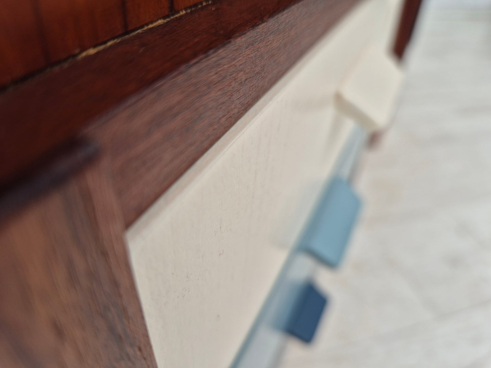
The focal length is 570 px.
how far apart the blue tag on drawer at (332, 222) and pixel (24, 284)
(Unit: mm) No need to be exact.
roughly 146 millimeters
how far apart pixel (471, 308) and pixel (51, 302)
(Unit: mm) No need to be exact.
roughly 205 millimeters
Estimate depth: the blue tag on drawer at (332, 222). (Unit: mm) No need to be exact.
roughly 219 millimeters
